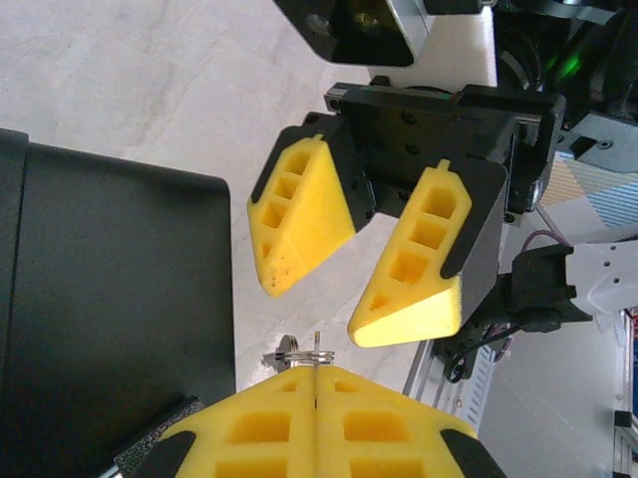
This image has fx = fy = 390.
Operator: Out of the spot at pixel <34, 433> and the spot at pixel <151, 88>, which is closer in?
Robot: the spot at pixel <34, 433>
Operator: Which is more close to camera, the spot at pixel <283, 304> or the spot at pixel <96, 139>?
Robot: the spot at pixel <96, 139>
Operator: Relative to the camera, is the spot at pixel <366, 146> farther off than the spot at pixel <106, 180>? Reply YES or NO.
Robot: YES
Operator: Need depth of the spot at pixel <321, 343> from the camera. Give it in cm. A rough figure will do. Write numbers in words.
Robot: thirty-eight centimetres
